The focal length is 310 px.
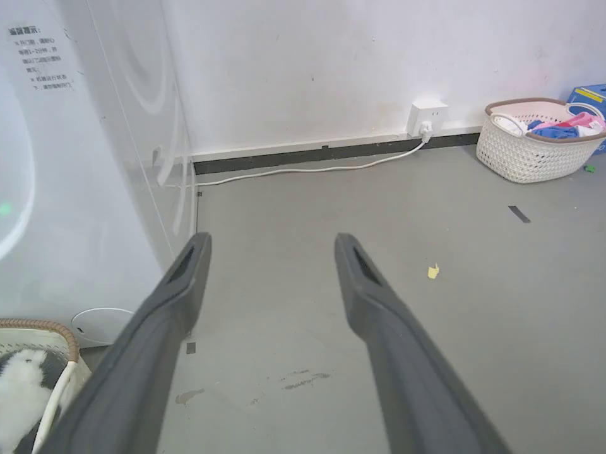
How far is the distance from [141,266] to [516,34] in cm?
115.5

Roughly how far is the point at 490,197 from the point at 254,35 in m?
0.791

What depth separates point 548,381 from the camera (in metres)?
0.547

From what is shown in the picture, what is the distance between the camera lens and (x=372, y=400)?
510 mm

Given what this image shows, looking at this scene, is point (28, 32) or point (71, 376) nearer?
point (28, 32)

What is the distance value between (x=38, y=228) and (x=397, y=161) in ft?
3.373

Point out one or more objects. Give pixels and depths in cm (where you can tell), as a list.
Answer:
- wall socket [425,116]: 103.2 cm
- white cable [303,169]
- washing machine [12,190]: 31.2 cm

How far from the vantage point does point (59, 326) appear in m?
0.399

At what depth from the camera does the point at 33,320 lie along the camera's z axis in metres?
0.416

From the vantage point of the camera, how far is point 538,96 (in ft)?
3.608

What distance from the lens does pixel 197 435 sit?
44.7 centimetres

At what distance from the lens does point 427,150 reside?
1190mm

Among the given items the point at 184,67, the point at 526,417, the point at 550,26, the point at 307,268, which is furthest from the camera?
the point at 550,26

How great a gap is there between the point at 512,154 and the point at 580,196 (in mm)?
236

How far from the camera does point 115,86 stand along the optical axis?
1.070 ft

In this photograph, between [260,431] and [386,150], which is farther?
[386,150]

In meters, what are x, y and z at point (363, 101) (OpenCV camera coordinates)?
(0.180, -0.377, 0.984)

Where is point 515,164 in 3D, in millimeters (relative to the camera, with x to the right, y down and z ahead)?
(614, -179, 977)
